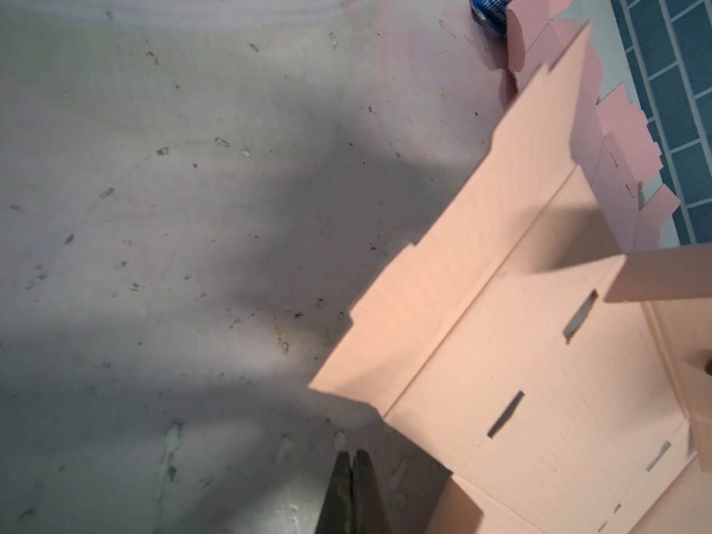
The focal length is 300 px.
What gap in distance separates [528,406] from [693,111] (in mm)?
703

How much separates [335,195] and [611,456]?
0.617ft

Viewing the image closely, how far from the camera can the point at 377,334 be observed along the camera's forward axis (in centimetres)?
7.5

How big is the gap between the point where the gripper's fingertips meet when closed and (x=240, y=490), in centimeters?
3.9

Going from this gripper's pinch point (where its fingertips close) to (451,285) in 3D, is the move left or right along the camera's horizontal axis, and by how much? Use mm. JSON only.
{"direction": "right", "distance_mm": 30}

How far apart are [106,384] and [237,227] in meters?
0.063

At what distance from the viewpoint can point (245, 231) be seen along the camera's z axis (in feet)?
0.386

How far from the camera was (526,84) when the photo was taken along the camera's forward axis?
6.9cm

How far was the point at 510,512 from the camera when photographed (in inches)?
4.94

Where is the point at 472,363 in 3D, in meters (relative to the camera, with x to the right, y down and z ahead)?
(0.039, 0.031, 0.101)

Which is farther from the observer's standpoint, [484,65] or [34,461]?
[484,65]

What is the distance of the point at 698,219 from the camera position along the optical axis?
0.532m

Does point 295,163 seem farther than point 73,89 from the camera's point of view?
Yes

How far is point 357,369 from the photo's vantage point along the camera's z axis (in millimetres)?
77

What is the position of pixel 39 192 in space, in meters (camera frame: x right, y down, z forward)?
(-0.093, -0.021, 0.088)

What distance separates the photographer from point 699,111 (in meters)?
0.526

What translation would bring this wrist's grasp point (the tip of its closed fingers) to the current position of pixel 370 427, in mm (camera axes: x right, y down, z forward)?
(9, 7, 37)

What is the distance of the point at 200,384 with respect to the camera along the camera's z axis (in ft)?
0.318

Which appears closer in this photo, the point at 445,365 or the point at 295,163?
the point at 445,365

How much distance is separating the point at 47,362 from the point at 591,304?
7.12 inches

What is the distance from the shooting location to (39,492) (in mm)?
72

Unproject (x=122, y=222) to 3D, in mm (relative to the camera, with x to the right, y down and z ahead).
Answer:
(-76, -13, 97)

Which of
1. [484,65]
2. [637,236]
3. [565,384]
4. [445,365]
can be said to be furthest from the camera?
[637,236]

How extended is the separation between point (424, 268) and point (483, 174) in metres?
0.024

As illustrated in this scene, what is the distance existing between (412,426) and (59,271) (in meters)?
0.116

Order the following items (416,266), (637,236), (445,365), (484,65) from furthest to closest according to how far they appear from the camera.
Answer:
(637,236), (484,65), (445,365), (416,266)

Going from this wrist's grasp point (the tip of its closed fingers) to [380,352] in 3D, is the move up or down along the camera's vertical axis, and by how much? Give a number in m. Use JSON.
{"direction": "up", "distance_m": 0.037}
